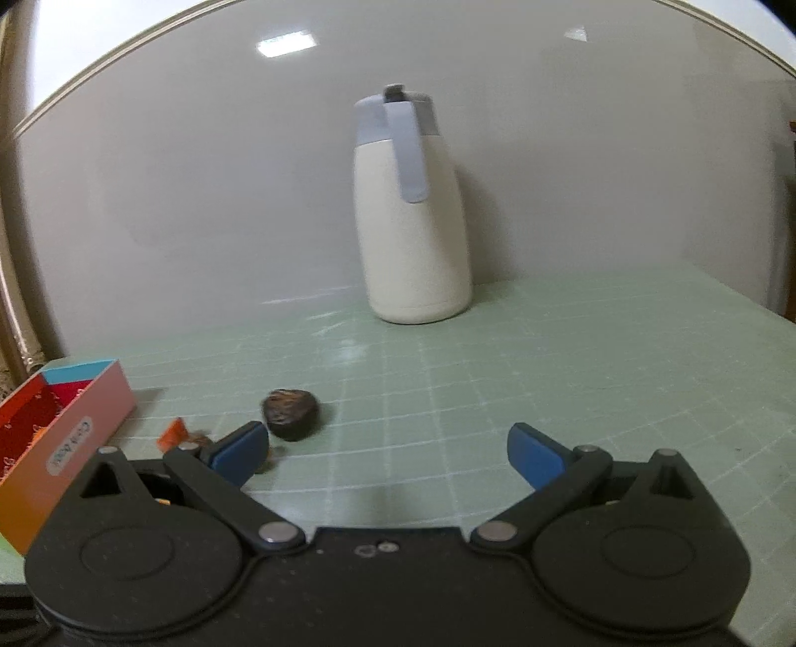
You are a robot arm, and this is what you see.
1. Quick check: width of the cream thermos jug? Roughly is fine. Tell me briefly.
Maybe 12 cm.
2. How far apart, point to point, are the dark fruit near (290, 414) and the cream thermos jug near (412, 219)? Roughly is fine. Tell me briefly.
~23 cm
